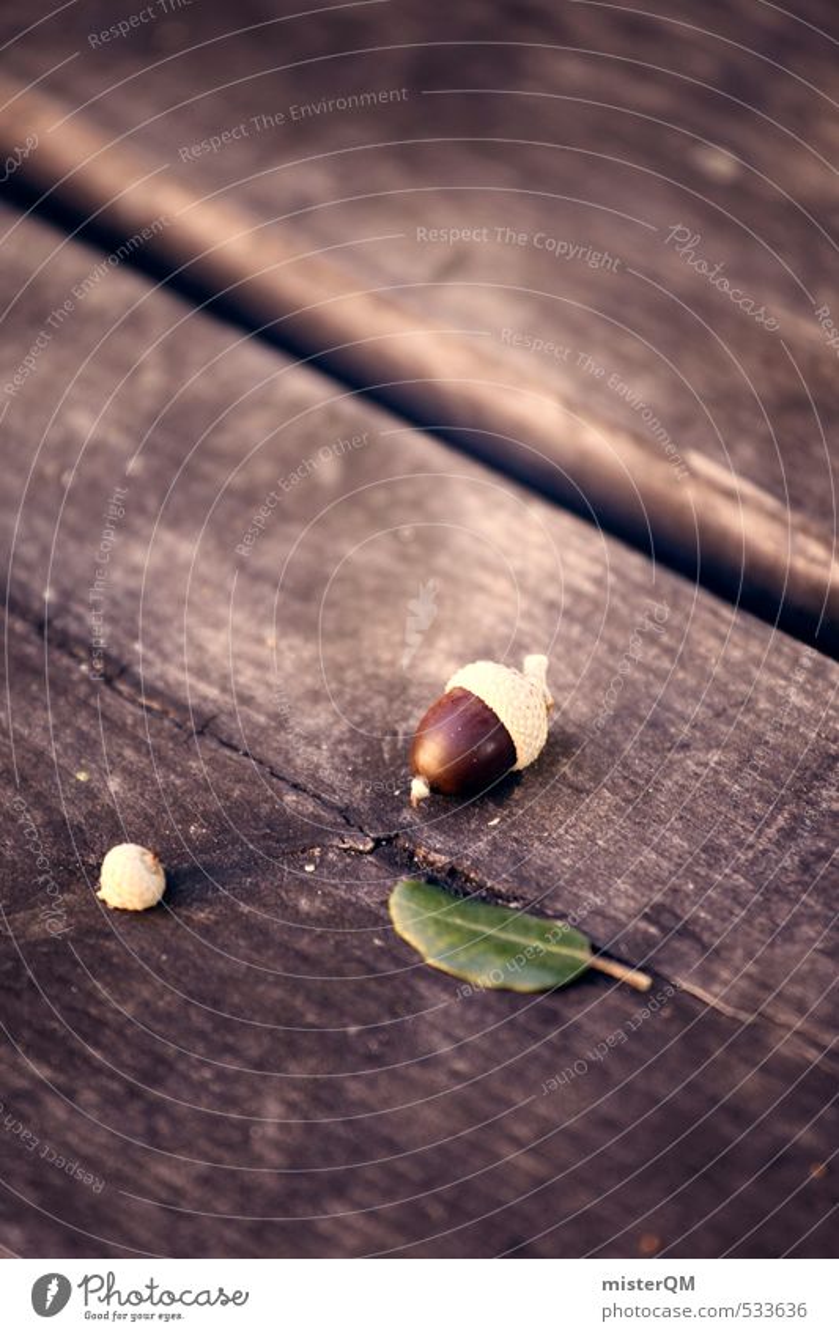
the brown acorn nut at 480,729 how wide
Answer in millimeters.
About 14 millimeters.
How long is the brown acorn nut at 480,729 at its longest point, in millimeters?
23 millimeters or so.
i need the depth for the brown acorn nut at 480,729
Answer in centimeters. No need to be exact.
That's 26 centimeters.
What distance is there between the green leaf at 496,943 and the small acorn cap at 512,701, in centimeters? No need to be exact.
The distance is about 3 centimeters.
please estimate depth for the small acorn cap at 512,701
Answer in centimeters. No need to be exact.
I'd estimate 26 centimeters.
